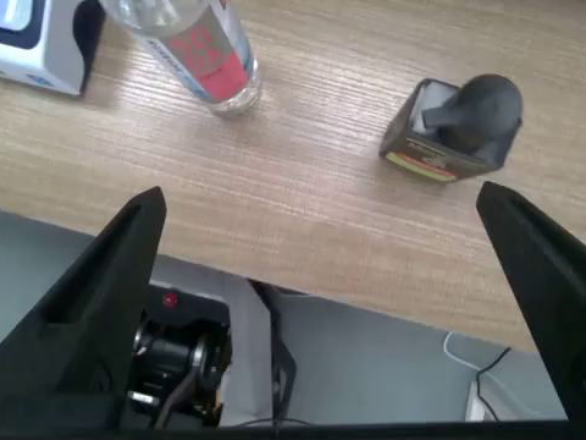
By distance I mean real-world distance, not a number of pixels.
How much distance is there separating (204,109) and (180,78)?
8.9 centimetres

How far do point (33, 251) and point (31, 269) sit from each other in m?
0.052

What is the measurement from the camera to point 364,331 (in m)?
1.082

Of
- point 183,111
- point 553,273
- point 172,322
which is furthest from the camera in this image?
point 172,322

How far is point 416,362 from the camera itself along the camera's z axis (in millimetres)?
1075

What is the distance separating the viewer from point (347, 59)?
1.073ft

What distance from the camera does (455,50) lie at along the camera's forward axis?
1.051ft

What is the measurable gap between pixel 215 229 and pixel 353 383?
0.891 m

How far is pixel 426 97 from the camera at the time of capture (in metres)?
0.222

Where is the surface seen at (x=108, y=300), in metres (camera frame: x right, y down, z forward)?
(-0.038, 0.016, 0.081)

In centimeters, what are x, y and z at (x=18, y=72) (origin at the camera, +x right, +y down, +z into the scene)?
(-21.8, -11.7, 30.9)

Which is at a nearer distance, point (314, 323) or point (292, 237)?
point (292, 237)

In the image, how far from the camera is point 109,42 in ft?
1.121

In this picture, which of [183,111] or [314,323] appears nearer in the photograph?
[183,111]

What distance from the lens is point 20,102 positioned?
0.347m

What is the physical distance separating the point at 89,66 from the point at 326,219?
243 millimetres

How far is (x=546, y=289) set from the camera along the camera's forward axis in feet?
0.295

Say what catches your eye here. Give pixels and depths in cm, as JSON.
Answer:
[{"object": "bottle", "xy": [192, 49], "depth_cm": 20.7}]
